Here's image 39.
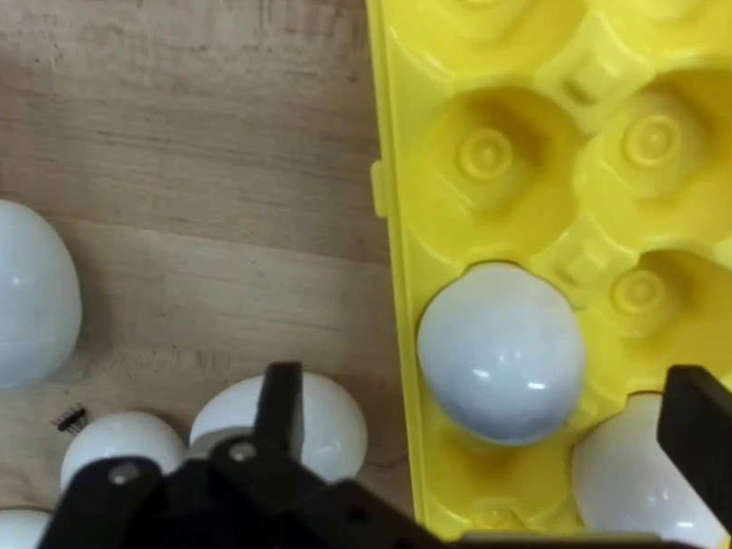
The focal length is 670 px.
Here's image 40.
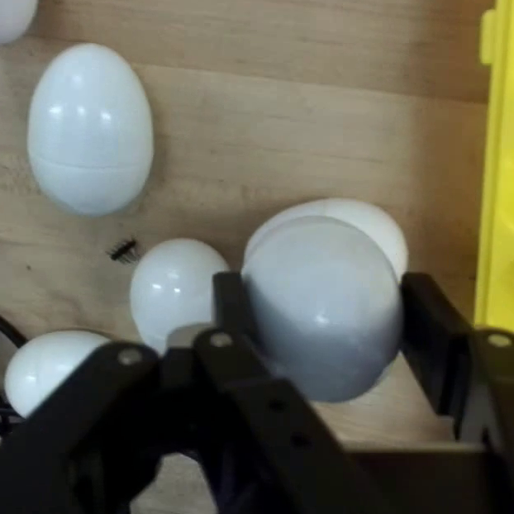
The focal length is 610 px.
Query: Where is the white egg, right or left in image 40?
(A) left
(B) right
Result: (A) left
